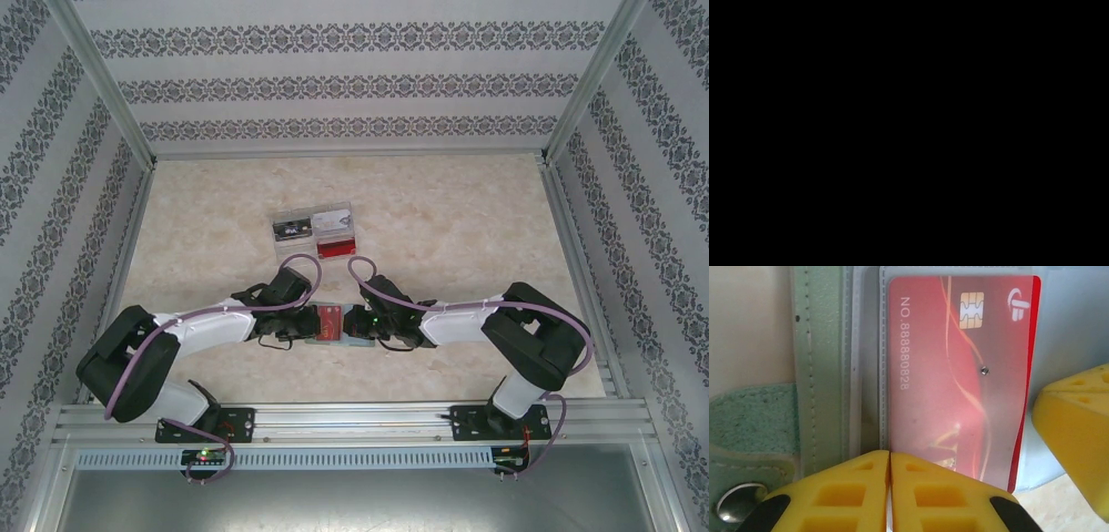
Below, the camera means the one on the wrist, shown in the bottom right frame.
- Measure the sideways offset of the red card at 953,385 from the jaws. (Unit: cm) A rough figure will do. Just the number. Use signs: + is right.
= 2
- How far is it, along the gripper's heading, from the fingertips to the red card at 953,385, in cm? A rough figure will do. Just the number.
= 1
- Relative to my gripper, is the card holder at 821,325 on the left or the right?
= left
